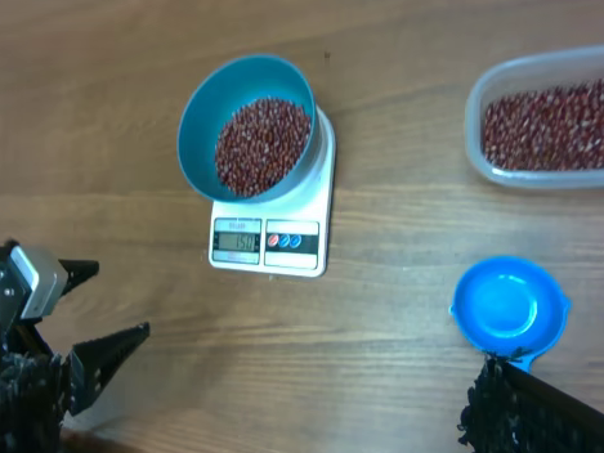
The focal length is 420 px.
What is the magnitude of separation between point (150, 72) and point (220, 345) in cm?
44.3

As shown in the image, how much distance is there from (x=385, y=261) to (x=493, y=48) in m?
0.262

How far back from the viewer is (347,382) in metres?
0.449

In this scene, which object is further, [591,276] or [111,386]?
[111,386]

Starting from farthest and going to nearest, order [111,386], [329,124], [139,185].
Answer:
1. [139,185]
2. [111,386]
3. [329,124]

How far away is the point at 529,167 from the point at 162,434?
0.514m

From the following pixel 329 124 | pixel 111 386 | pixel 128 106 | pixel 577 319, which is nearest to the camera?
pixel 577 319

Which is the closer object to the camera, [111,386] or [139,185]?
[111,386]

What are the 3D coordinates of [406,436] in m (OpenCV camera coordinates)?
(0.103, 0.209, 0.419)

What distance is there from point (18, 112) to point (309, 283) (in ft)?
2.227

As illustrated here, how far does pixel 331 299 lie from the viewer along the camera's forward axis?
0.473 m

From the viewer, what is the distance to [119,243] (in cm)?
60.3

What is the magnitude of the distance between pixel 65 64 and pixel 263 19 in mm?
410

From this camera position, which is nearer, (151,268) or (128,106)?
(151,268)

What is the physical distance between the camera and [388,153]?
1.589ft

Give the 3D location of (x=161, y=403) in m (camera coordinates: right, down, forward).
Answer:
(-0.180, 0.227, 0.523)

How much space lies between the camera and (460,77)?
0.472 meters

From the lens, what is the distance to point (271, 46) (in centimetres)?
57.7

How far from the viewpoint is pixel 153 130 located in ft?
2.048

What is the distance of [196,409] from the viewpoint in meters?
0.505

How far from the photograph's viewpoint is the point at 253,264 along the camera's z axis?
1.644 feet

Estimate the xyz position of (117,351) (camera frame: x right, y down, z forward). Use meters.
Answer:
(-0.156, 0.106, 0.343)

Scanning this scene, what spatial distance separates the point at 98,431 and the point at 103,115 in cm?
48.5
